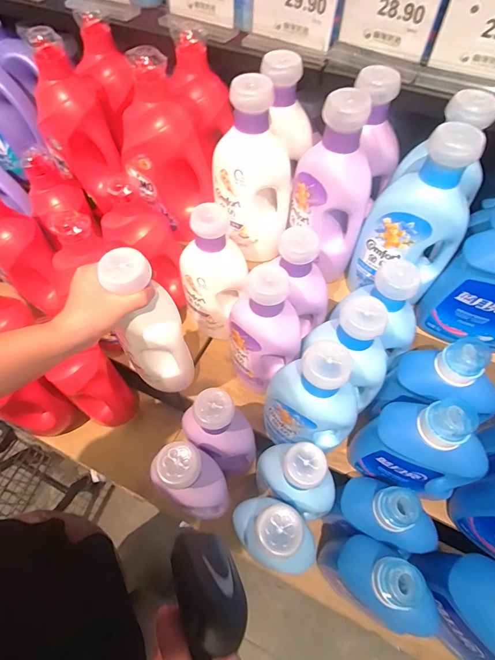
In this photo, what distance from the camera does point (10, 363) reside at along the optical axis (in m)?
0.41

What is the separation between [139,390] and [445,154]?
788mm

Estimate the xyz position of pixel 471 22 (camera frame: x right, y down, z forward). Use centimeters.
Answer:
(32.2, -44.1, 52.5)

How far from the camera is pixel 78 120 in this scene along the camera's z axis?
0.68m

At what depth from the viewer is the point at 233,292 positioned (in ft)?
2.29

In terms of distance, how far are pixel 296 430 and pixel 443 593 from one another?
0.34 m

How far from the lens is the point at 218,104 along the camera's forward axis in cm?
67.5

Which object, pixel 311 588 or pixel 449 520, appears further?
pixel 311 588

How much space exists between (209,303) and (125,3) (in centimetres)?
60.7

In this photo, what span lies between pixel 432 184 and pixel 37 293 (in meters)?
0.77

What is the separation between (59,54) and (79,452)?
2.586ft

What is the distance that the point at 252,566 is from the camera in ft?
4.46

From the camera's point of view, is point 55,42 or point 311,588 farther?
point 311,588

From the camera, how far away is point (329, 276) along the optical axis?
73.3 cm

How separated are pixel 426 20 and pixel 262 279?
0.46 m

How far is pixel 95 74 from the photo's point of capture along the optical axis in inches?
27.76

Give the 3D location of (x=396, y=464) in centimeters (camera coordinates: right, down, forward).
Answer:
(23.4, 21.2, 57.6)

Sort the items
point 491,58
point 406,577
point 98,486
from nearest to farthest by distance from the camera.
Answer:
point 406,577 → point 491,58 → point 98,486

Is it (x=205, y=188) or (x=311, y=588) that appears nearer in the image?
(x=205, y=188)

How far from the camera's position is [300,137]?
0.65m

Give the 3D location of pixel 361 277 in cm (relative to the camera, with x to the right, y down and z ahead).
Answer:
(21.0, -9.7, 67.3)

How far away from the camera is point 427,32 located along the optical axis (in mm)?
550

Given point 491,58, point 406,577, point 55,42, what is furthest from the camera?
point 55,42
